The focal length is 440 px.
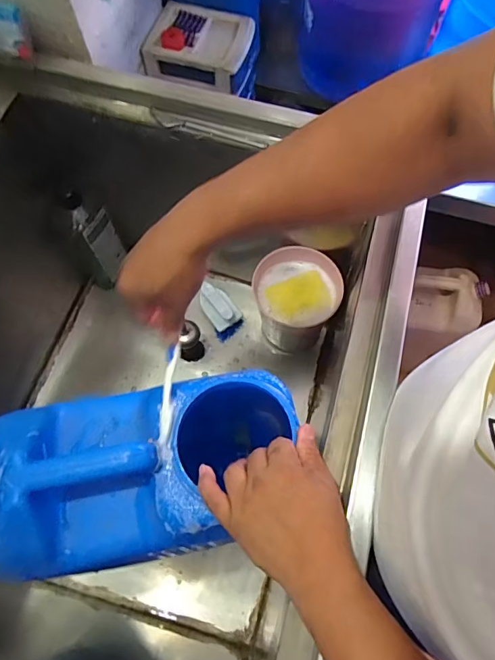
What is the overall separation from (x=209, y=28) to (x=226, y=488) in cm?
73.7

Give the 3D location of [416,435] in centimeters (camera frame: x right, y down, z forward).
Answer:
(12.0, 7.4, 30.6)

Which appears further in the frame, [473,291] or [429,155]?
[473,291]

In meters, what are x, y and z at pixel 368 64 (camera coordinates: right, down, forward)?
(0.276, -0.600, 0.978)

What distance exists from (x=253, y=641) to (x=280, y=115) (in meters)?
0.76

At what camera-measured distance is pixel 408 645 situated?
0.29 meters

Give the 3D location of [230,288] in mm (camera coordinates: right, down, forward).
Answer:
(-31, -86, 913)

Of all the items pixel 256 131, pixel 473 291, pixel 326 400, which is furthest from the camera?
pixel 473 291

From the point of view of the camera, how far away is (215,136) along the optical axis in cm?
57.8

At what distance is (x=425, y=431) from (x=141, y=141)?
0.53 m

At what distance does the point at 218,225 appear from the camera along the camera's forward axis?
1.152ft

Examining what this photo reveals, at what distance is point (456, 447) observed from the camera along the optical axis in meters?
0.28

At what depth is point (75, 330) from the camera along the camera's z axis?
89.3 cm

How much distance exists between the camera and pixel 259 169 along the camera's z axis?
0.33 metres

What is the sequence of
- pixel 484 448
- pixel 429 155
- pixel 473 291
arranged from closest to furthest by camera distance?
pixel 484 448 → pixel 429 155 → pixel 473 291

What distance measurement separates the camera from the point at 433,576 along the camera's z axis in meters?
0.28

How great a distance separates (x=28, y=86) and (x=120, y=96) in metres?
0.12

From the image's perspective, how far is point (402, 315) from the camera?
46.4cm

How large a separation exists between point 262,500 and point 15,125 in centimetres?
62.3

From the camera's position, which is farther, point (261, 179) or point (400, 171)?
point (261, 179)

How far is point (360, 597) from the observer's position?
0.31m

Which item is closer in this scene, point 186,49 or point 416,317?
point 186,49

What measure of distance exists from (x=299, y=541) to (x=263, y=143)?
46.7 cm
